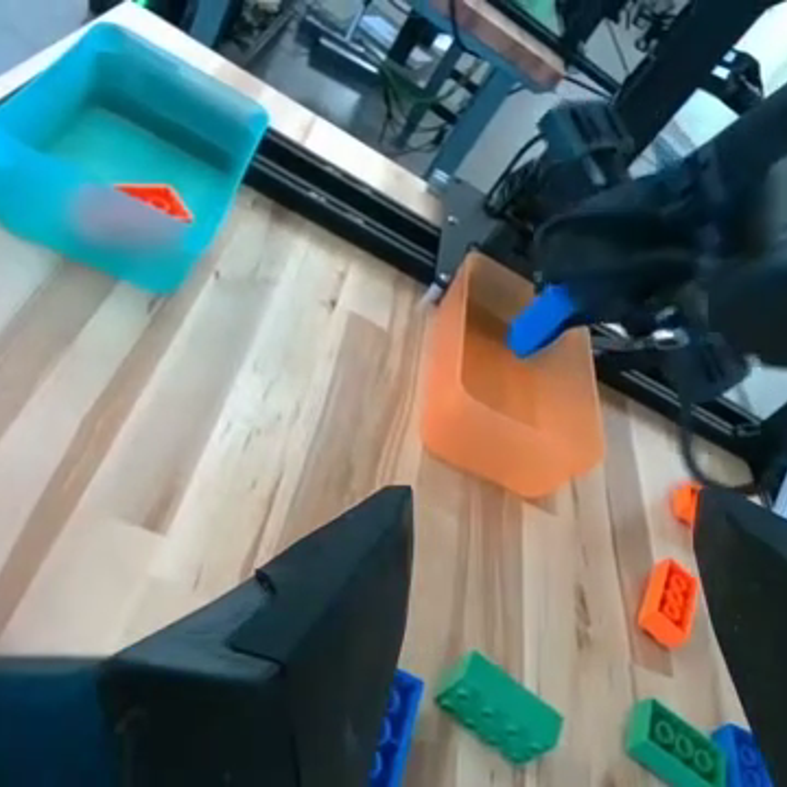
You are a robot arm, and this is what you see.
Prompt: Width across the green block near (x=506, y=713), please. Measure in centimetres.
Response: 3.5 cm

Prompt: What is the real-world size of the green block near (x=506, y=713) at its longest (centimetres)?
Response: 6.9 cm

